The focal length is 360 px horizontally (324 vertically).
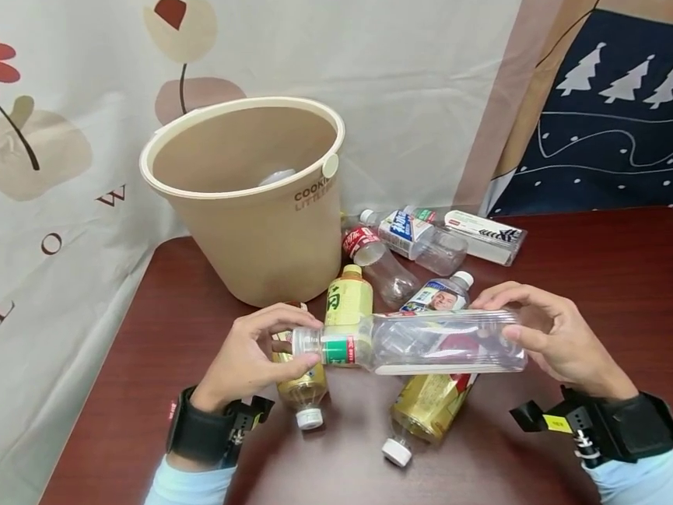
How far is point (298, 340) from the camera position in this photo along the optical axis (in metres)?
0.338

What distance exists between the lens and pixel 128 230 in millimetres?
627

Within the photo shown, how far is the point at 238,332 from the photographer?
33.3cm

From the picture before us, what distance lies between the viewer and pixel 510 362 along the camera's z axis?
0.347 m

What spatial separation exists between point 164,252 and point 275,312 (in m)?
0.486

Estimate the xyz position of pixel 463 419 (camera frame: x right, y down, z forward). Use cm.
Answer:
(16.0, 23.4, 46.3)

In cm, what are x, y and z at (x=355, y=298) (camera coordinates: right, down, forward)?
(2.7, 7.4, 52.5)

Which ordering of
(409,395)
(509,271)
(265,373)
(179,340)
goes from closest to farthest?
(265,373) < (409,395) < (179,340) < (509,271)

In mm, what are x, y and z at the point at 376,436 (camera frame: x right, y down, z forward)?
(48, 254, 450)

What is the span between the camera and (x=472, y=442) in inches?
17.46

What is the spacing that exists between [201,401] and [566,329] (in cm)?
33.2

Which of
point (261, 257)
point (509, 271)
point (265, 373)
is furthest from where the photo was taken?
point (509, 271)

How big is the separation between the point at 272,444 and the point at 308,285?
246mm

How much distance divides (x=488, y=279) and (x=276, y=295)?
1.148 feet

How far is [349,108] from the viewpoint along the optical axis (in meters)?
0.539

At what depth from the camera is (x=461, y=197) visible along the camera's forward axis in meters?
0.687

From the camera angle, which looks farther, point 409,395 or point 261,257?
point 261,257

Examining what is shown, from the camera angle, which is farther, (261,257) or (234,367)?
(261,257)

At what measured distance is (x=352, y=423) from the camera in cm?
45.9

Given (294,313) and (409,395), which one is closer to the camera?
(294,313)

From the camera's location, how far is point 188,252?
28.36 inches

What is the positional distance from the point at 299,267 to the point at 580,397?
1.141 feet

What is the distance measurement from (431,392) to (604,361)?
174mm
